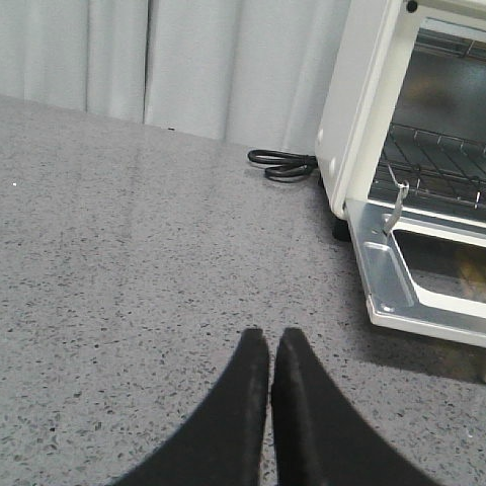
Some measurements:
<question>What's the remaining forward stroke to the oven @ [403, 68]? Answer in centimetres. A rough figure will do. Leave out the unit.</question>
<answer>27</answer>
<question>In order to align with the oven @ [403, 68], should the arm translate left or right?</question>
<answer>right</answer>
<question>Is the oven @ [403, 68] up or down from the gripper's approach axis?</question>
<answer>up</answer>
